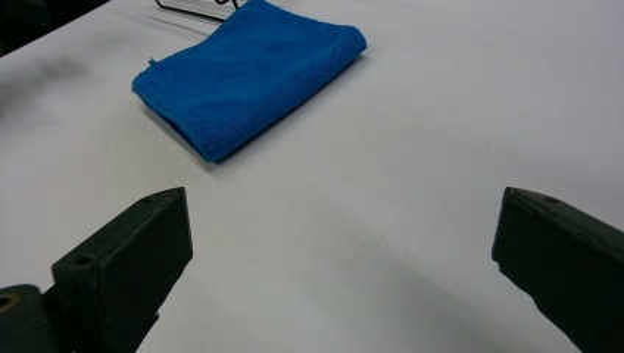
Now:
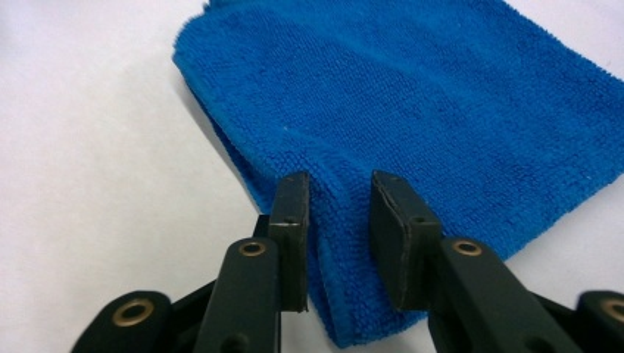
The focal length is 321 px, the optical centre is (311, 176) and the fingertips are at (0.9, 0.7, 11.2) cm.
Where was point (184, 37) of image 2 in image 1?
[136, 79]
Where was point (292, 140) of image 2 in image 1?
[188, 99]
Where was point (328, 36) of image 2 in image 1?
[205, 58]
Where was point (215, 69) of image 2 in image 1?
[149, 86]
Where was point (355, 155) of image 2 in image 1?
[216, 97]
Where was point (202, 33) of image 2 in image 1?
[145, 75]
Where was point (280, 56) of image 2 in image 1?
[182, 73]
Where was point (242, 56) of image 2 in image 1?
[164, 79]
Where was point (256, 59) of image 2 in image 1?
[171, 78]
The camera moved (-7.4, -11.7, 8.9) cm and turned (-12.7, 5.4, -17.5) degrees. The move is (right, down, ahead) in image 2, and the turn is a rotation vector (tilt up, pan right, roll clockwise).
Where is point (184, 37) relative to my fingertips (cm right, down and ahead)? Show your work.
Same point in image 1: (136, 79)
Lens distortion: small
With the camera's turn undone = (136, 79) rotated by (12.7, -5.4, 17.5) degrees = (127, -79)
Parallax in y = -79 - 37 = -116 px
Pixels from centre = -79 - 176 = -255 px
Depth = (focal length * move down - pixels from centre * move ahead) / parallax = (321 * (-11.7) - (-255) * 8.9) / (-116) = (-3755.7 - (-2269.5)) / (-116) = -1486.2 / (-116) = 12.8 cm
Right of the camera = (x - centre x) * depth / focal length = (184 - 311) * 12.8 / 321 = -5.1 cm
Down from the camera = (y - centre y) * depth / focal length = (37 - 176) * 12.8 / 321 = -5.5 cm
Offset = (right, down, depth) - fingertips = (-5.1, -5.5, 12.8) - (0.9, 0.7, 11.2) = (-6.0, -6.2, 1.6) cm
Between the fingers? no
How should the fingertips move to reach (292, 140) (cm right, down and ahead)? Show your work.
Same point in image 1: (188, 99)
Lens distortion: small
With the camera's turn undone = (188, 99) rotated by (12.7, -5.4, 17.5) degrees = (183, -31)
Parallax in y = -31 - 140 = -171 px
Pixels from centre = -31 - 176 = -207 px
Depth = (focal length * move down - pixels from centre * move ahead) / parallax = (321 * (-11.7) - (-207) * 8.9) / (-171) = (-3755.7 - (-1842.3)) / (-171) = -1913.4 / (-171) = 11.2 cm
Right of the camera = (x - centre x) * depth / focal length = (292 - 311) * 11.2 / 321 = -0.7 cm
Down from the camera = (y - centre y) * depth / focal length = (140 - 176) * 11.2 / 321 = -1.3 cm
Offset = (right, down, depth) - fingertips = (-0.7, -1.3, 11.2) - (0.9, 0.7, 11.2) = (-1.6, -2.0, 0.0) cm
Between the fingers? no
